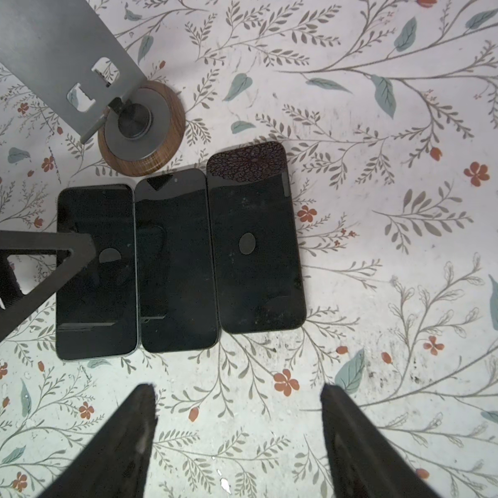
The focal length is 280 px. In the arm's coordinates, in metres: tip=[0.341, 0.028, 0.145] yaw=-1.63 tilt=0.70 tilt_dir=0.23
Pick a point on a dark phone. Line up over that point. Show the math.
Dark phone: at (96, 299)
Spot straight below the gripper: (275, 343)
Gap right in the picture ≈ -0.160 m
Gap up in the picture ≈ 0.033 m
Picture right, in the arm's axes = (cos(yaw), sin(yaw)) = (cos(-1.63), sin(-1.63)) = (-0.059, -0.998)
Picture up, in the arm's axes = (-sin(yaw), cos(yaw)) = (0.998, -0.059)
Move = gap right · picture right + gap up · picture up = -0.160 · (-0.059, -0.998) + 0.033 · (0.998, -0.059) = (0.042, 0.158) m
New position = tip + move = (0.341, 0.028) + (0.042, 0.158) = (0.383, 0.186) m
Length of the move = √(0.042² + 0.158²) = 0.163 m
Lined up before moving (within 0.02 m)? 0.163 ≥ 0.02, so no
